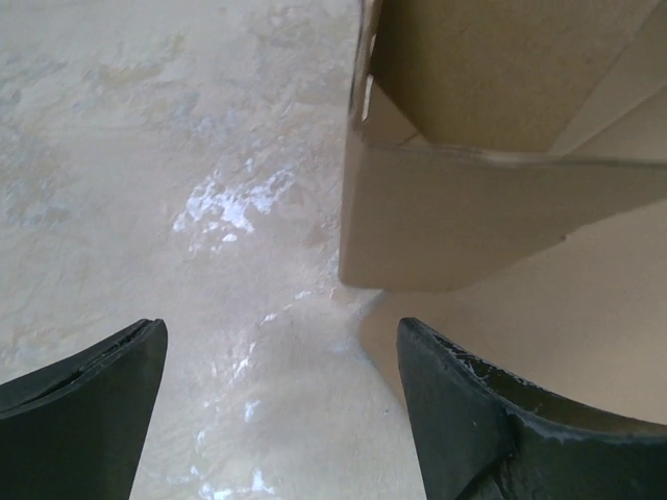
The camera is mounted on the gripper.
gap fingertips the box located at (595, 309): 19.1 cm
